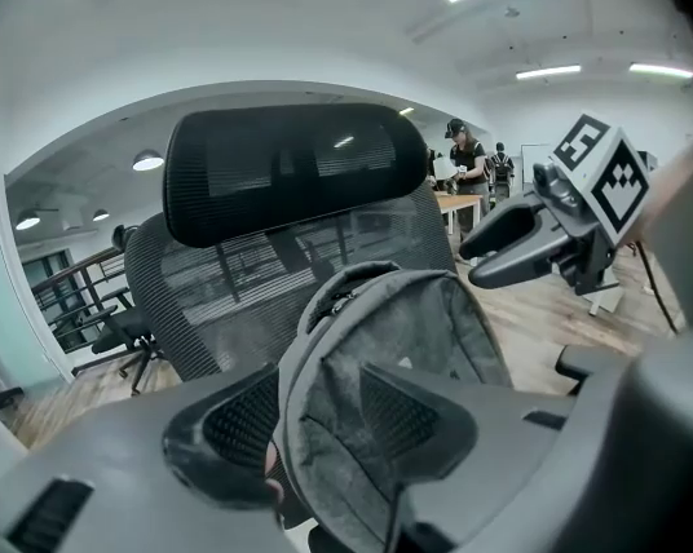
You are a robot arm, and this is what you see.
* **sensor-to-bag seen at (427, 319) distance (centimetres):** 23.0
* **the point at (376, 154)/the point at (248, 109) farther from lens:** point at (376, 154)
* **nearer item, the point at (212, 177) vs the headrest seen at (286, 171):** point at (212, 177)
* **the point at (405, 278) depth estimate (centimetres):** 21.4
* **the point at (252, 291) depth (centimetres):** 21.9
